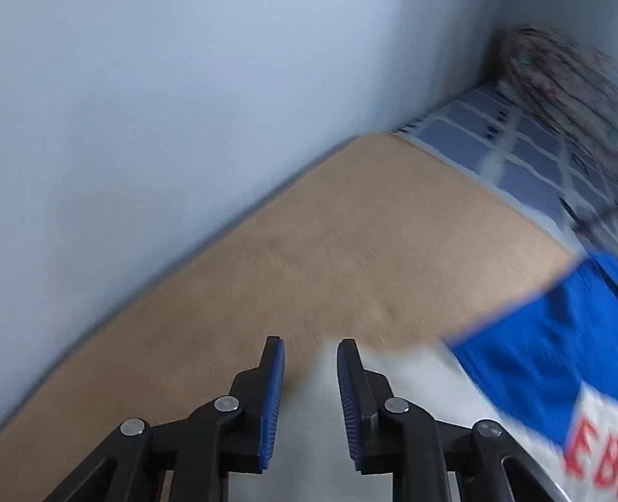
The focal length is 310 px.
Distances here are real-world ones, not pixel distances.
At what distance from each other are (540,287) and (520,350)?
89 mm

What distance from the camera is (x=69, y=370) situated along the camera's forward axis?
0.165 m

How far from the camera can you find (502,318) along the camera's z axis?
0.720ft

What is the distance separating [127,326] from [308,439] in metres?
0.148

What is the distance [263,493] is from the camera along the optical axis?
0.444ft

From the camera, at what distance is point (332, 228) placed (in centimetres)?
26.2

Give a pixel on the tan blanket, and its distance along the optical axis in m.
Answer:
[305,267], 0.235 m

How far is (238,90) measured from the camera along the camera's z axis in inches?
7.61

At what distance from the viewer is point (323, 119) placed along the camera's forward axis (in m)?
0.292

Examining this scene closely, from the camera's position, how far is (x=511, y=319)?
219mm

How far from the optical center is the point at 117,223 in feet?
0.590

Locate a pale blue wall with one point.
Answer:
(154,91)

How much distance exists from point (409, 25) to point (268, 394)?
1.299 ft

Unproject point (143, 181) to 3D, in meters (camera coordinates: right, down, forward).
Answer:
(-0.108, -0.046, 0.179)

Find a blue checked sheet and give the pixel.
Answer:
(532,151)

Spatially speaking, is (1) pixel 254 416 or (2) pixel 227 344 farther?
(2) pixel 227 344

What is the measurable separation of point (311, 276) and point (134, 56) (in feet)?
0.618

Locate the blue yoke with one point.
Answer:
[572,348]

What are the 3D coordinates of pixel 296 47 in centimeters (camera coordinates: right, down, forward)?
(-0.9, -15.7, 20.4)

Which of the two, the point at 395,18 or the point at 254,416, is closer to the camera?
the point at 254,416
